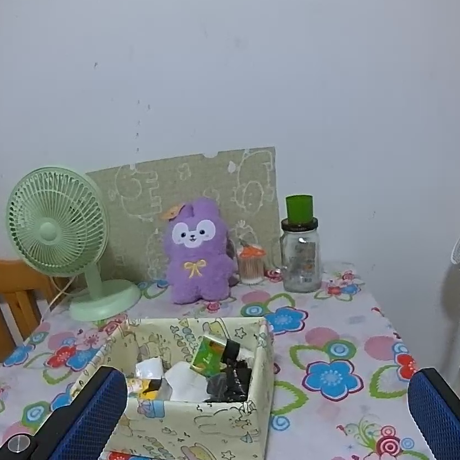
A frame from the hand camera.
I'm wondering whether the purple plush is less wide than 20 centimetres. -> Yes
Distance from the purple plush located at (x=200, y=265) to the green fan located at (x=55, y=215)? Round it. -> 29 centimetres
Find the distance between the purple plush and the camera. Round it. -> 65 centimetres
